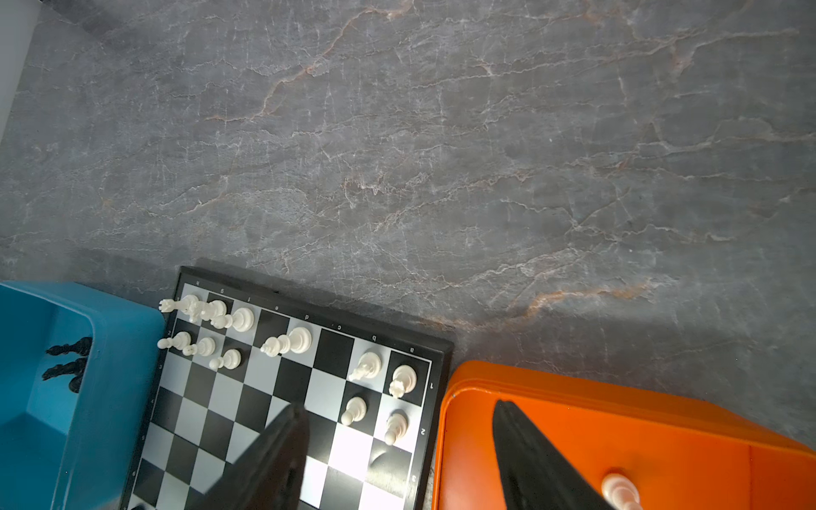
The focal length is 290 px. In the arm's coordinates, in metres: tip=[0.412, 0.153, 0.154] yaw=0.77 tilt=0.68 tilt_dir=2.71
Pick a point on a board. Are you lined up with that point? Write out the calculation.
Board: pixel (211, 409)
Going straight down, the gripper lands at: (443, 352)
Offset right in the image ≈ -0.212 m
Offset up in the image ≈ -0.053 m
Image right, in the arm's axes = (cos(yaw), sin(yaw)) = (cos(0.77), sin(0.77)) = (0.718, 0.696)
Image up, in the arm's axes = (-sin(yaw), cos(yaw)) = (-0.696, 0.718)
Move = offset right × image right + offset up × image up = -0.212 × (0.718, 0.696) + (-0.053) × (-0.696, 0.718) = (-0.115, -0.186) m
New position = tip + move = (0.412, 0.153) + (-0.115, -0.186) = (0.297, -0.033) m
Length of the move = √((-0.115)² + (-0.186)²) = 0.219 m
Lined up (within 0.02 m)? 0.219 ≥ 0.02, so no
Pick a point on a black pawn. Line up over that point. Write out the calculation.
Black pawn: pixel (80, 347)
Going straight down, the gripper lands at: (443, 352)
Offset right in the image ≈ -0.405 m
Offset up in the image ≈ -0.008 m
Image right, in the arm's axes = (cos(yaw), sin(yaw)) = (cos(0.77), sin(0.77)) = (0.718, 0.696)
Image up, in the arm's axes = (-sin(yaw), cos(yaw)) = (-0.696, 0.718)
Move = offset right × image right + offset up × image up = -0.405 × (0.718, 0.696) + (-0.008) × (-0.696, 0.718) = (-0.285, -0.288) m
New position = tip + move = (0.412, 0.153) + (-0.285, -0.288) = (0.127, -0.135) m
Length of the move = √((-0.285)² + (-0.288)²) = 0.405 m
Lined up before the move (within 0.02 m)? 0.405 ≥ 0.02, so no
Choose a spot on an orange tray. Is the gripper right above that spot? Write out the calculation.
Orange tray: pixel (695, 455)
Going straight down, the gripper lands at: (443, 352)
Offset right in the image ≈ 0.156 m
Offset up in the image ≈ -0.055 m
Image right, in the arm's axes = (cos(yaw), sin(yaw)) = (cos(0.77), sin(0.77)) = (0.718, 0.696)
Image up, in the arm's axes = (-sin(yaw), cos(yaw)) = (-0.696, 0.718)
Move = offset right × image right + offset up × image up = 0.156 × (0.718, 0.696) + (-0.055) × (-0.696, 0.718) = (0.150, 0.069) m
New position = tip + move = (0.412, 0.153) + (0.150, 0.069) = (0.562, 0.222) m
Length of the move = √(0.150² + 0.069²) = 0.165 m
Lined up (within 0.02 m)? 0.165 ≥ 0.02, so no
